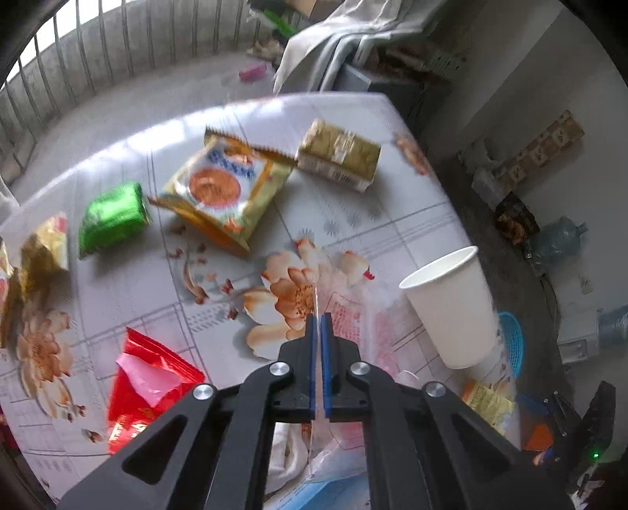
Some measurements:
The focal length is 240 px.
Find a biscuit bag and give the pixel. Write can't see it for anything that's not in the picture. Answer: (223, 188)
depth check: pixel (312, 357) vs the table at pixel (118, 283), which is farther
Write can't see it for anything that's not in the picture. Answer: table at pixel (118, 283)
